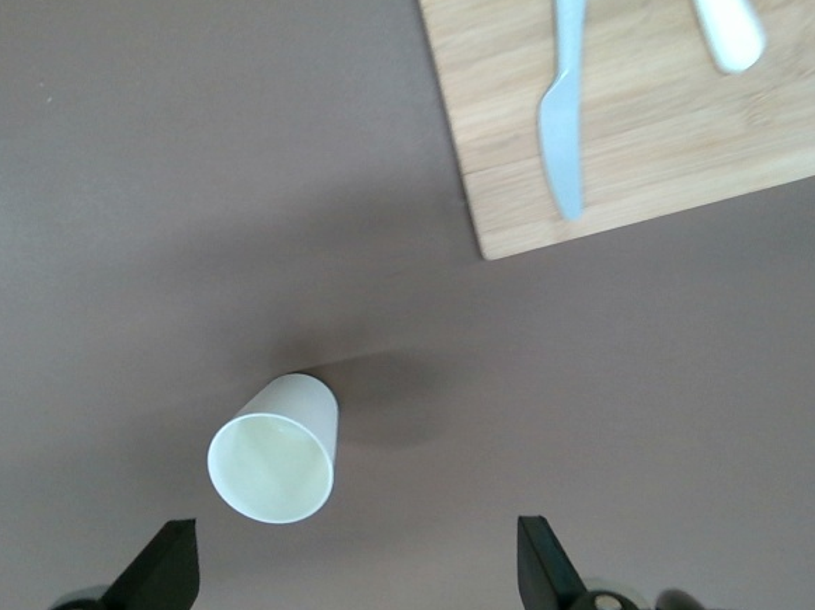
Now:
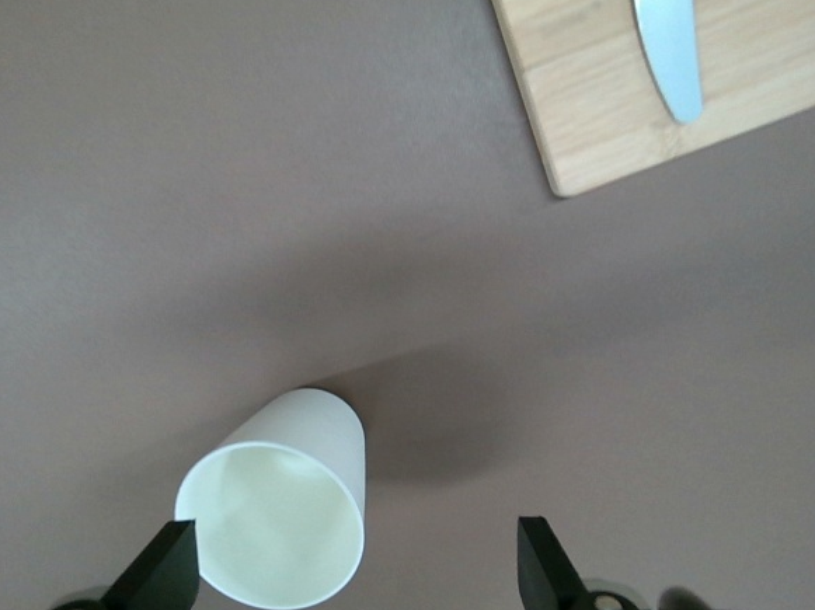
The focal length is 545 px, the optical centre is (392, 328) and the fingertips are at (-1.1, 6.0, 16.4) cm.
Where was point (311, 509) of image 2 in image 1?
[296, 459]
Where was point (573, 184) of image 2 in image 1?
[493, 252]
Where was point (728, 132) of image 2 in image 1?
[599, 228]
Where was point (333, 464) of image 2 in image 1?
[314, 429]
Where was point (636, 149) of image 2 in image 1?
[537, 233]
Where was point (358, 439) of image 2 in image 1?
[333, 412]
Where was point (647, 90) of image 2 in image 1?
[547, 196]
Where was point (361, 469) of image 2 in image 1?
[333, 432]
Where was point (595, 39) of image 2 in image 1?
[514, 159]
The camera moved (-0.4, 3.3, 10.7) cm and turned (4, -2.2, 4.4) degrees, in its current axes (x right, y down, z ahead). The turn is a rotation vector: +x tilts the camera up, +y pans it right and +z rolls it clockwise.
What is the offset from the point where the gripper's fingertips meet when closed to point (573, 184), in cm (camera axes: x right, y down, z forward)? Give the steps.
Match in image 1: (493, 252)
Lens distortion: small
Corrected for the turn = (493, 252) rotated by (-4, 2.2, -4.4) degrees = (509, 282)
Disparity in y = 282 − 184 = 98 px
Pixels from centre = 282 − 328 = -46 px
Depth = (focal length × move down − pixels from centre × move ahead) ÷ disparity = (545 × 3.3 − (-46) × 10.7) ÷ 98 = (1798.5 − (-492.2)) ÷ 98 = 2290.7 ÷ 98 = 23.4 cm
Right of the camera = (x − centre x) × depth ÷ focal length = (573 − 392) × 23.4 ÷ 545 = 7.8 cm
Down from the camera = (y − centre y) × depth ÷ focal length = (184 − 328) × 23.4 ÷ 545 = -6.2 cm
From the fingertips = (right, down, depth) − fingertips = (7.8, -6.2, 23.4) − (-1.1, 6.0, 16.4) = (8.9, -12.2, 7.0) cm
Between the fingers? no
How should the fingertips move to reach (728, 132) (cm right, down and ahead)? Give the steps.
Match in image 1: (599, 228)
Lens distortion: small
Corrected for the turn = (599, 228) rotated by (-4, 2.2, -4.4) degrees = (614, 249)
Disparity in y = 249 − 132 = 117 px
Pixels from centre = 249 − 328 = -79 px
Depth = (focal length × move down − pixels from centre × move ahead) ÷ disparity = (545 × 3.3 − (-79) × 10.7) ÷ 117 = (1798.5 − (-845.3)) ÷ 117 = 2643.8 ÷ 117 = 22.6 cm
Right of the camera ≈ 14.1 cm
Down from the camera ≈ -8.3 cm
From the fingertips = (right, down, depth) − fingertips = (14.1, -8.3, 22.6) − (-1.1, 6.0, 16.4) = (15.2, -14.3, 6.2) cm
Between the fingers? no
